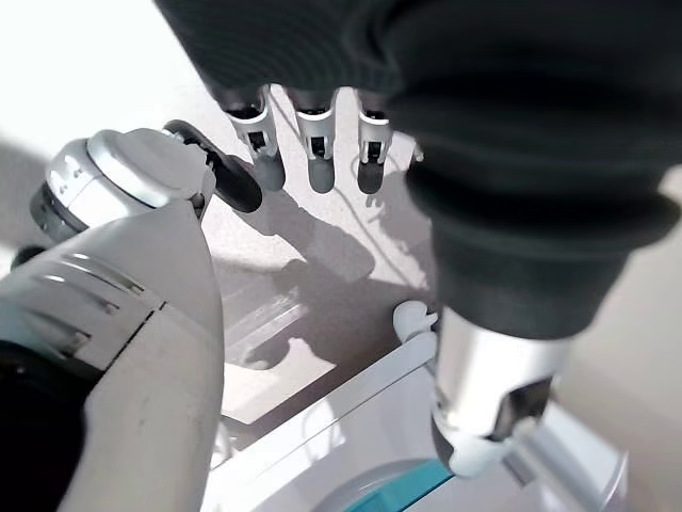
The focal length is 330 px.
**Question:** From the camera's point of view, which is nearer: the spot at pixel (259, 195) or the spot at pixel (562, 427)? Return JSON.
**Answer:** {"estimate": "spot at pixel (562, 427)"}

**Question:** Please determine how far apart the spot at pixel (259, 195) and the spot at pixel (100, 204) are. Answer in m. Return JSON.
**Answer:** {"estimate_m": 0.425}

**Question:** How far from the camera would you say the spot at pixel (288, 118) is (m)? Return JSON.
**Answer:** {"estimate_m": 0.620}

